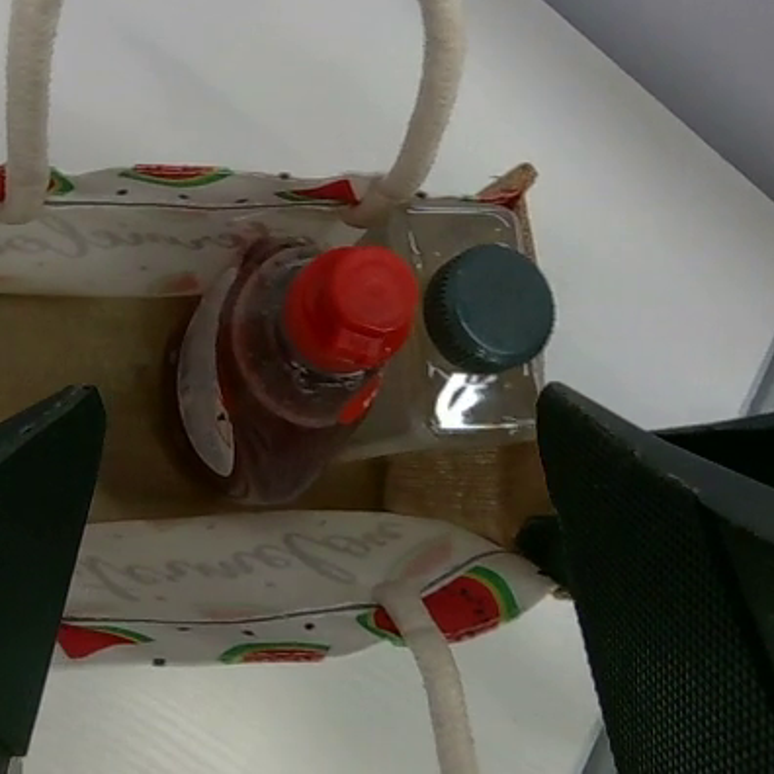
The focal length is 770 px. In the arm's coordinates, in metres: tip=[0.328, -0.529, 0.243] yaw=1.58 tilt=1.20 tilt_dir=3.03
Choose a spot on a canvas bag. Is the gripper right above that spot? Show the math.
Canvas bag: pixel (200, 575)
Going straight down, the gripper lands at: (225, 462)
Offset right in the image ≈ -0.001 m
Offset up in the image ≈ -0.035 m
Image right, in the arm's axes = (cos(yaw), sin(yaw)) = (cos(1.58), sin(1.58)) = (-0.009, 1.000)
Image up, in the arm's axes = (-sin(yaw), cos(yaw)) = (-1.000, -0.009)
Move = offset right × image right + offset up × image up = -0.001 × (-0.009, 1.000) + (-0.035) × (-1.000, -0.009) = (0.035, -0.001) m
New position = tip + move = (0.328, -0.529) + (0.035, -0.001) = (0.363, -0.530) m
Length of the move = √(0.035² + (-0.001)²) = 0.035 m
Lined up (within 0.02 m)? 0.035 ≥ 0.02, so no
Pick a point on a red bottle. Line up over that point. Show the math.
Red bottle: pixel (346, 313)
Going straight down, the gripper lands at: (225, 462)
Offset right in the image ≈ 0.011 m
Offset up in the image ≈ 0.023 m
Image right, in the arm's axes = (cos(yaw), sin(yaw)) = (cos(1.58), sin(1.58)) = (-0.009, 1.000)
Image up, in the arm's axes = (-sin(yaw), cos(yaw)) = (-1.000, -0.009)
Move = offset right × image right + offset up × image up = 0.011 × (-0.009, 1.000) + 0.023 × (-1.000, -0.009) = (-0.023, 0.011) m
New position = tip + move = (0.328, -0.529) + (-0.023, 0.011) = (0.305, -0.518) m
Length of the move = √((-0.023)² + 0.011²) = 0.025 m
Lined up to begin with (within 0.02 m)? 0.025 ≥ 0.02, so no
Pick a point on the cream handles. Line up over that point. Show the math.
Cream handles: pixel (442, 18)
Going straight down, the gripper lands at: (225, 462)
Offset right in the image ≈ 0.030 m
Offset up in the image ≈ 0.091 m
Image right, in the arm's axes = (cos(yaw), sin(yaw)) = (cos(1.58), sin(1.58)) = (-0.009, 1.000)
Image up, in the arm's axes = (-sin(yaw), cos(yaw)) = (-1.000, -0.009)
Move = offset right × image right + offset up × image up = 0.030 × (-0.009, 1.000) + 0.091 × (-1.000, -0.009) = (-0.091, 0.029) m
New position = tip + move = (0.328, -0.529) + (-0.091, 0.029) = (0.237, -0.500) m
Length of the move = √((-0.091)² + 0.029²) = 0.096 m
Lined up to begin with (within 0.02 m)? 0.096 ≥ 0.02, so no
